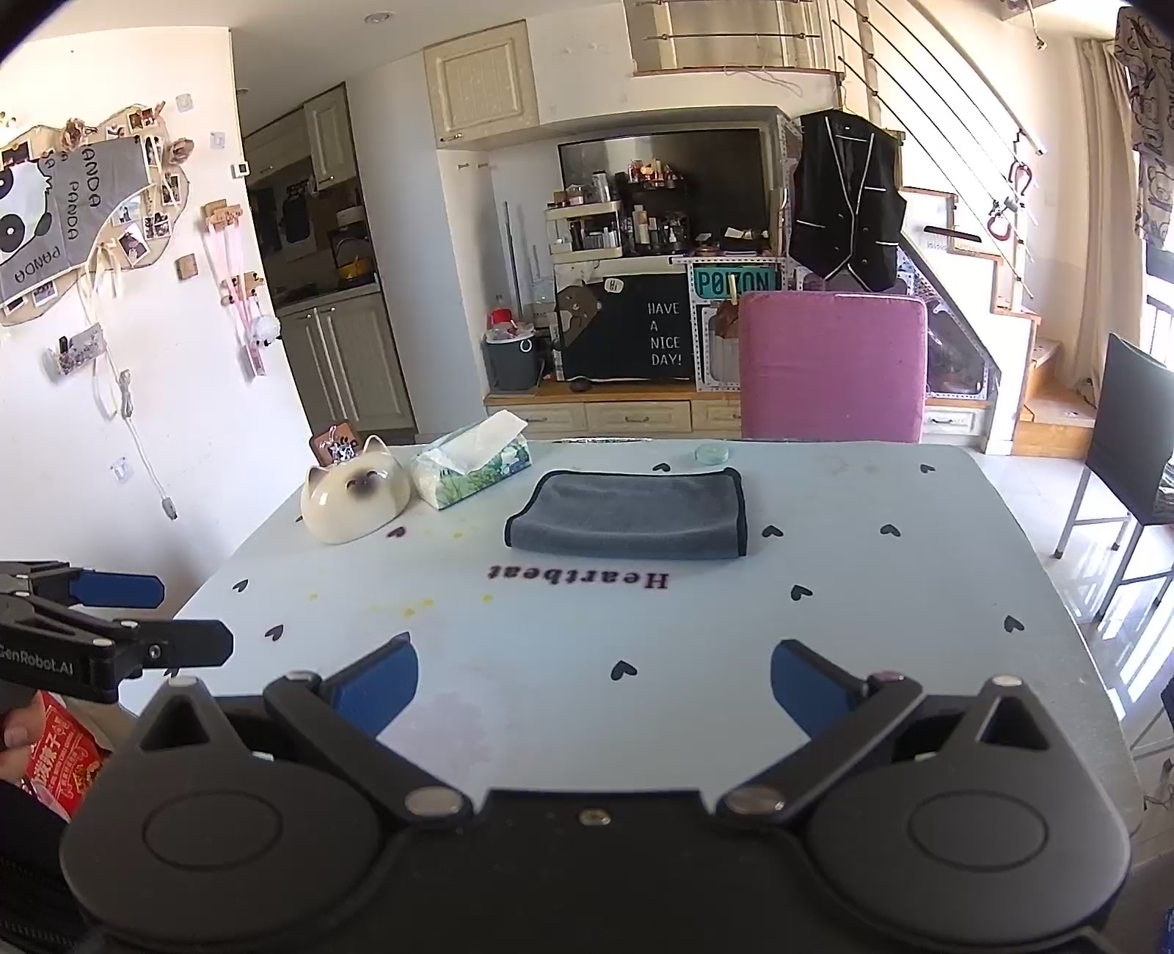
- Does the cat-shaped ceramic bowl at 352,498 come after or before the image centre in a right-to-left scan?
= after
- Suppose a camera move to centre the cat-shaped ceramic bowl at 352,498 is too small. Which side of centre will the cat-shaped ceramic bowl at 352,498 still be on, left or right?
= left
